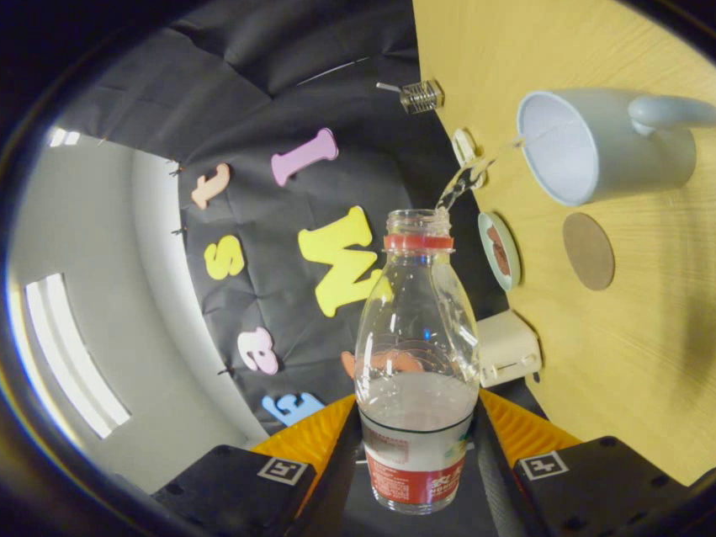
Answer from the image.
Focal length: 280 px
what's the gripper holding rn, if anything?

a clear plastic bottle

Estimate the distance from the camera to the spot seen at (464, 146). Answer in a sentence.

The spot seen at (464, 146) lies at roughly 494 mm from the camera.

farther from camera: pixel (229, 111) or pixel (386, 321)? Answer in a sentence.

Between pixel (229, 111) and pixel (386, 321), the object deeper in the scene is pixel (229, 111).

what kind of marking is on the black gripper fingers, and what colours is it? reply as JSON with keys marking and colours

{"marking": "square fiducial tag", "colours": ["black", "white"]}

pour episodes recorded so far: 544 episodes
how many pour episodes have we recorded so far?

544 episodes

What's the camera-distance offset of pixel (262, 236) beyond the cream box seen at (508, 349)? Answer in a sentence.

The distance from the camera to pixel (262, 236) minus the distance to the cream box seen at (508, 349) comes out to 611 mm.

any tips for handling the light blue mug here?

hold by handle, tilt slowly to avoid spills

